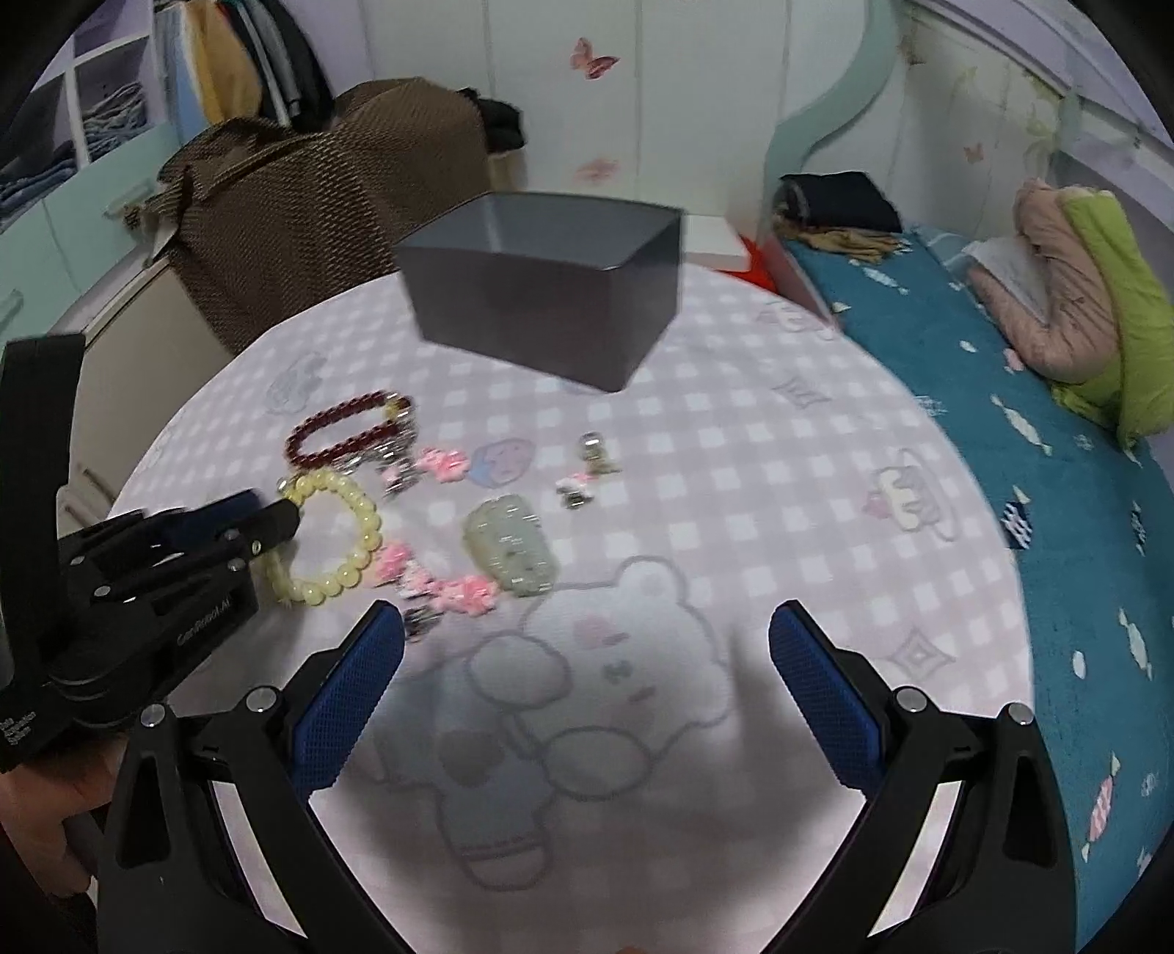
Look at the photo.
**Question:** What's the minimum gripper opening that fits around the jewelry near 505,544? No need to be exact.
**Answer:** 3 cm.

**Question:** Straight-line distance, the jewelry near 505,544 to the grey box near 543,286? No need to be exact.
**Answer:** 11 cm.

